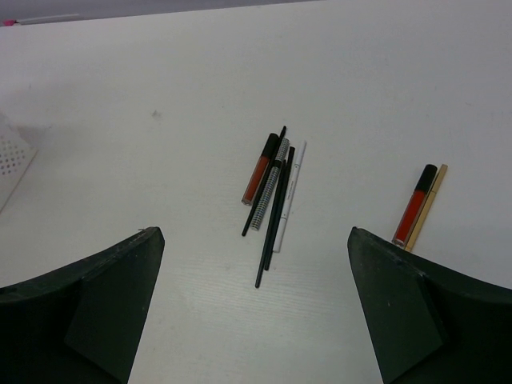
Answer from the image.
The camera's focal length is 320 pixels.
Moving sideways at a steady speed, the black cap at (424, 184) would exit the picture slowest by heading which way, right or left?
left

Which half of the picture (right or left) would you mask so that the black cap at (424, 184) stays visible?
left

